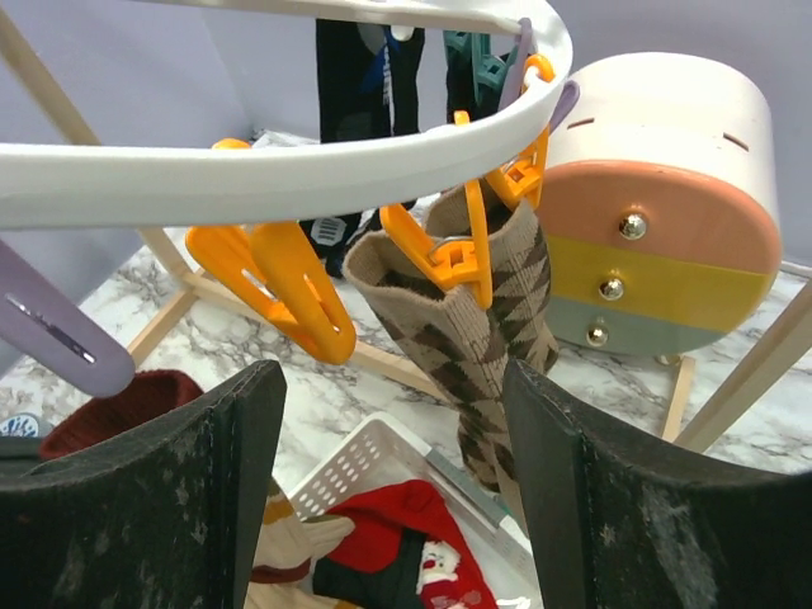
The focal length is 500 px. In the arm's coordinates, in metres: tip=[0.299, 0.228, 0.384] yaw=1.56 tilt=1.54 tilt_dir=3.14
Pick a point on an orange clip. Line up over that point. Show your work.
Orange clip: pixel (452, 263)
Where the gripper would land: (454, 578)
Offset right in the image ≈ 0.022 m
Offset up in the image ≈ 0.041 m
Image right, in the arm's axes = (cos(yaw), sin(yaw)) = (cos(1.56), sin(1.56)) = (0.011, 1.000)
Image up, in the arm's axes = (-sin(yaw), cos(yaw)) = (-1.000, 0.011)
Move = offset right × image right + offset up × image up = 0.022 × (0.011, 1.000) + 0.041 × (-1.000, 0.011) = (-0.041, 0.022) m
Target = tip + move = (0.299, 0.228) + (-0.041, 0.022) = (0.258, 0.250) m
Length of the move = √((-0.041)² + 0.022²) = 0.047 m
Lined up before the move (within 0.02 m)? 0.047 ≥ 0.02, so no
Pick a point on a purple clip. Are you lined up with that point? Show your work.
Purple clip: pixel (43, 324)
Where the gripper would land: (454, 578)
Offset right in the image ≈ -0.074 m
Offset up in the image ≈ -0.009 m (measured in the arm's xy plane; from this camera angle, the point appears above the landing spot)
Image right, in the arm's axes = (cos(yaw), sin(yaw)) = (cos(1.56), sin(1.56)) = (0.011, 1.000)
Image up, in the arm's axes = (-sin(yaw), cos(yaw)) = (-1.000, 0.011)
Move = offset right × image right + offset up × image up = -0.074 × (0.011, 1.000) + (-0.009) × (-1.000, 0.011) = (0.008, -0.074) m
Target = tip + move = (0.299, 0.228) + (0.008, -0.074) = (0.307, 0.154) m
Length of the move = √(0.008² + (-0.074)²) = 0.074 m
Lined up (within 0.02 m)? 0.074 ≥ 0.02, so no
